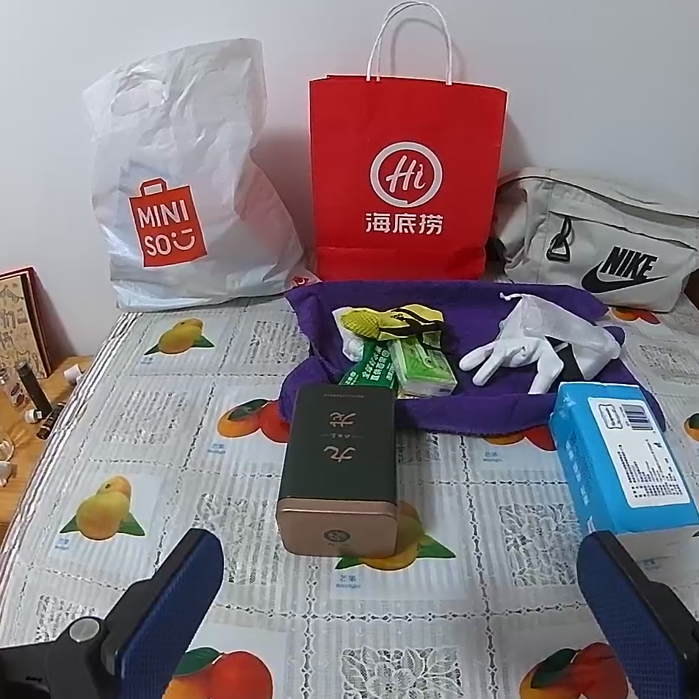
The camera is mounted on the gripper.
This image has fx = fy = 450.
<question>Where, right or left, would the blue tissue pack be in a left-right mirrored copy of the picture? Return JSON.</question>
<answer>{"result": "left"}</answer>
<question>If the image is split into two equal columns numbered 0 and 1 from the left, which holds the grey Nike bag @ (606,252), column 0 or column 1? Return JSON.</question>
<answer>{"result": "column 1"}</answer>
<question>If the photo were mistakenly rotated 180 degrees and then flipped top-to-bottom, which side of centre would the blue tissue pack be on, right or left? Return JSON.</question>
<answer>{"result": "left"}</answer>
